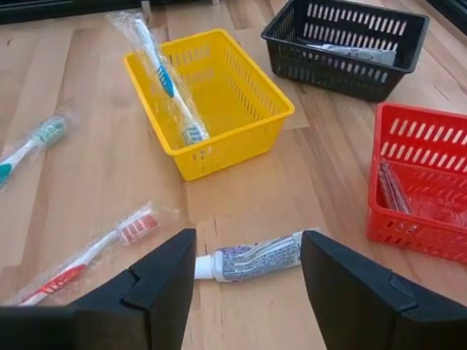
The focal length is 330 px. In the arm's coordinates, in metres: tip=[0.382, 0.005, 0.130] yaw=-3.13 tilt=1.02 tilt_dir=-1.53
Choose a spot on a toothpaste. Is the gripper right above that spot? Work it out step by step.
Toothpaste: at (237, 264)
Going straight down, the gripper lands at: (251, 343)
Error right in the picture: about -0.007 m
Error up in the picture: about 0.050 m
Picture right, in the arm's axes = (cos(yaw), sin(yaw)) = (cos(-3.13), sin(-3.13)) = (-1.000, -0.012)
Picture up, in the arm's axes = (-sin(yaw), cos(yaw)) = (0.012, -1.000)
Move = error right * picture right + error up * picture up = -0.007 * (-1.000, -0.012) + 0.050 * (0.012, -1.000) = (0.008, -0.050) m
Target = tip + move = (0.382, 0.005) + (0.008, -0.050) = (0.390, -0.045) m
Length of the move = sqrt(0.008^2 + (-0.050)^2) = 0.051 m
Lined up (within 0.02 m)? 0.051 >= 0.02, so no
